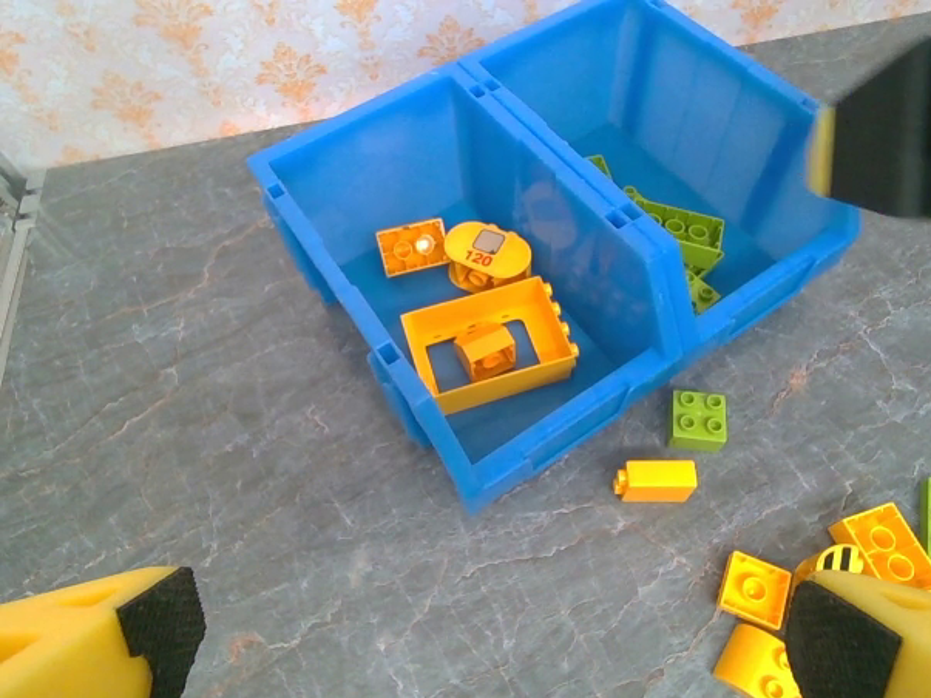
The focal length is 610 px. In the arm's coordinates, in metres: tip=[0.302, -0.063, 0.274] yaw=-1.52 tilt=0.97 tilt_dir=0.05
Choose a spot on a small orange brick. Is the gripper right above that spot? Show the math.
Small orange brick: pixel (487, 352)
Where the gripper would land: (505, 681)
Gap right in the image ≈ -0.008 m
Gap up in the image ≈ 0.184 m
Image right, in the arm's axes = (cos(yaw), sin(yaw)) = (cos(-1.52), sin(-1.52)) = (0.051, -0.999)
Image up, in the arm's axes = (-sin(yaw), cos(yaw)) = (0.999, 0.051)
Move = gap right × image right + gap up × image up = -0.008 × (0.051, -0.999) + 0.184 × (0.999, 0.051) = (0.183, 0.017) m
Target = tip + move = (0.302, -0.063) + (0.183, 0.017) = (0.485, -0.046) m
Length of the move = √(0.183² + 0.017²) = 0.184 m
Lined up (within 0.02 m)? 0.184 ≥ 0.02, so no
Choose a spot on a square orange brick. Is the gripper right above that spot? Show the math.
Square orange brick: pixel (409, 249)
Where the gripper would land: (505, 681)
Gap right in the image ≈ -0.064 m
Gap up in the image ≈ 0.278 m
Image right, in the arm's axes = (cos(yaw), sin(yaw)) = (cos(-1.52), sin(-1.52)) = (0.051, -0.999)
Image up, in the arm's axes = (-sin(yaw), cos(yaw)) = (0.999, 0.051)
Move = gap right × image right + gap up × image up = -0.064 × (0.051, -0.999) + 0.278 × (0.999, 0.051) = (0.274, 0.078) m
Target = tip + move = (0.302, -0.063) + (0.274, 0.078) = (0.576, 0.015) m
Length of the move = √(0.274² + 0.078²) = 0.285 m
Lined up (within 0.02 m)? 0.285 ≥ 0.02, so no
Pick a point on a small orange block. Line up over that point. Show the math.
Small orange block: pixel (656, 484)
Where the gripper would land: (505, 681)
Gap right in the image ≈ 0.087 m
Gap up in the image ≈ 0.098 m
Image right, in the arm's axes = (cos(yaw), sin(yaw)) = (cos(-1.52), sin(-1.52)) = (0.051, -0.999)
Image up, in the arm's axes = (-sin(yaw), cos(yaw)) = (0.999, 0.051)
Move = gap right × image right + gap up × image up = 0.087 × (0.051, -0.999) + 0.098 × (0.999, 0.051) = (0.102, -0.082) m
Target = tip + move = (0.302, -0.063) + (0.102, -0.082) = (0.404, -0.145) m
Length of the move = √(0.102² + (-0.082)²) = 0.131 m
Lined up to begin with (within 0.02 m)? 0.131 ≥ 0.02, so no
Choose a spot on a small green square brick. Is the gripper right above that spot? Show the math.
Small green square brick: pixel (698, 419)
Where the gripper would land: (505, 681)
Gap right in the image ≈ 0.120 m
Gap up in the image ≈ 0.142 m
Image right, in the arm's axes = (cos(yaw), sin(yaw)) = (cos(-1.52), sin(-1.52)) = (0.051, -0.999)
Image up, in the arm's axes = (-sin(yaw), cos(yaw)) = (0.999, 0.051)
Move = gap right × image right + gap up × image up = 0.120 × (0.051, -0.999) + 0.142 × (0.999, 0.051) = (0.148, -0.113) m
Target = tip + move = (0.302, -0.063) + (0.148, -0.113) = (0.450, -0.176) m
Length of the move = √(0.148² + (-0.113)²) = 0.186 m
Lined up (within 0.02 m)? 0.186 ≥ 0.02, so no
